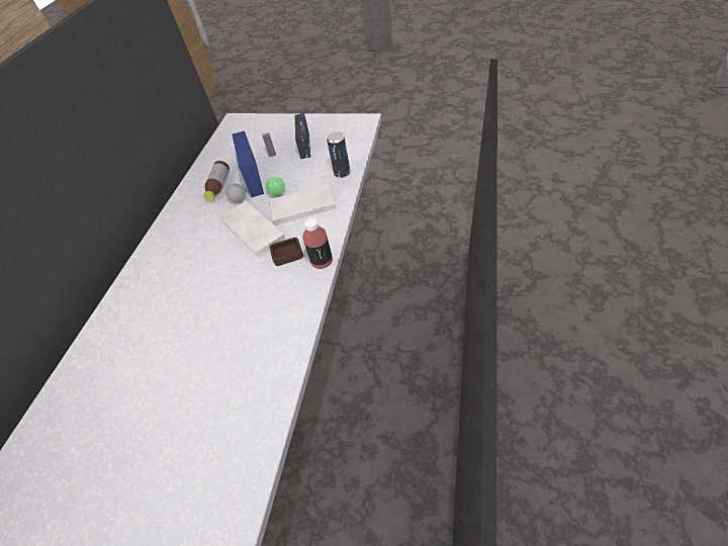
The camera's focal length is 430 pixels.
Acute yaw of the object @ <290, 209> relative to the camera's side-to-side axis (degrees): 15°
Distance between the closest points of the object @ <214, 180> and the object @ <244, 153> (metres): 0.045 meters
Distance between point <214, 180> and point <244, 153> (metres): 0.136 meters
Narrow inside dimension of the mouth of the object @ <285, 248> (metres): 0.050 meters
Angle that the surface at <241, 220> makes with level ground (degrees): 0°
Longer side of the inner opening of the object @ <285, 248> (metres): 0.068 meters
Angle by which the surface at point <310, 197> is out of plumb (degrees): 90°
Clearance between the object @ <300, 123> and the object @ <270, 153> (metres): 0.082 meters
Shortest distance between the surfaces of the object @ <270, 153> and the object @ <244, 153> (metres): 0.046 meters
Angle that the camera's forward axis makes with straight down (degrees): 39°
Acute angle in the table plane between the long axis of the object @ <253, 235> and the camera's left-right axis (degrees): 49°
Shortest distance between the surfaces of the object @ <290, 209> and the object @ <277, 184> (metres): 0.015 meters
